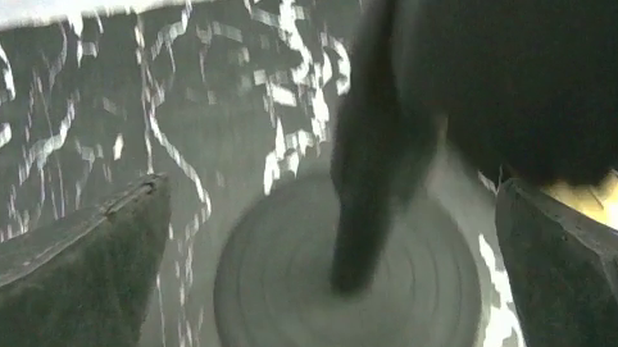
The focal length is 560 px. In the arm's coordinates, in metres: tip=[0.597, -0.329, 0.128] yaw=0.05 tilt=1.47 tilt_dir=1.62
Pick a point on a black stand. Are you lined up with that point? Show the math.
Black stand: at (348, 297)
Spot straight below the gripper: (318, 288)
Offset right in the image: about 0.011 m
Offset up in the image: about -0.004 m
Image right, in the arm's axes = (cos(yaw), sin(yaw)) = (cos(0.05), sin(0.05)) = (0.999, 0.050)
Image up, in the arm's axes = (-sin(yaw), cos(yaw)) = (-0.050, 0.999)
Move = offset right * image right + offset up * image up = 0.011 * (0.999, 0.050) + (-0.004) * (-0.050, 0.999) = (0.011, -0.003) m
New position = tip + move = (0.597, -0.329) + (0.011, -0.003) = (0.608, -0.332) m
Length of the move = sqrt(0.011^2 + (-0.003)^2) = 0.011 m
Lined up (within 0.02 m)? 0.011 < 0.02, so yes
